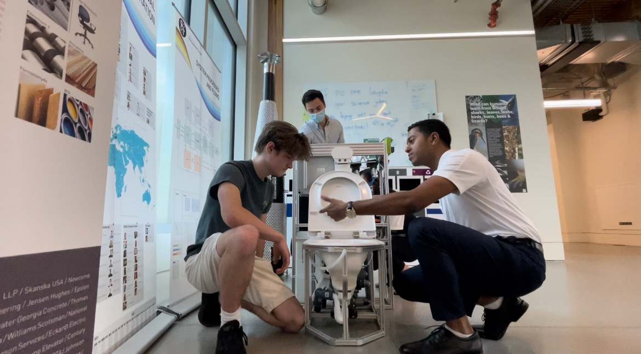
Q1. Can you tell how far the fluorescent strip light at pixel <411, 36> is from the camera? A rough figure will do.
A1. Along the camera's viewing axis, the fluorescent strip light at pixel <411, 36> is 4.5 m out.

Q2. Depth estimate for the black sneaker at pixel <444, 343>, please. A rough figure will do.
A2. The distance between the lens and the black sneaker at pixel <444, 343> is 1.5 m.

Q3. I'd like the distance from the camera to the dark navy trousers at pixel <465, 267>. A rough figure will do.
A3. From where the picture was taken, the dark navy trousers at pixel <465, 267> is about 1.6 m away.

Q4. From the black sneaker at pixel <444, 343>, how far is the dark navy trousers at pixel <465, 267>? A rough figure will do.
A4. The 3D distance between the black sneaker at pixel <444, 343> and the dark navy trousers at pixel <465, 267> comes to 0.3 m.

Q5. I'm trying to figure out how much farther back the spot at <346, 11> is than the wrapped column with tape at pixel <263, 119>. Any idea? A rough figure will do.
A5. Measured from the camera, the spot at <346, 11> sits behind the wrapped column with tape at pixel <263, 119> by 1.2 m.

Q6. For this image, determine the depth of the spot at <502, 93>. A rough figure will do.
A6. The camera is separated from the spot at <502, 93> by 4.4 m.

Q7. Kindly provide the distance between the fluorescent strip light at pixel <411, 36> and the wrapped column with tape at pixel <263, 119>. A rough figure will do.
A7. distance from the fluorescent strip light at pixel <411, 36> to the wrapped column with tape at pixel <263, 119> is roughly 2.2 m

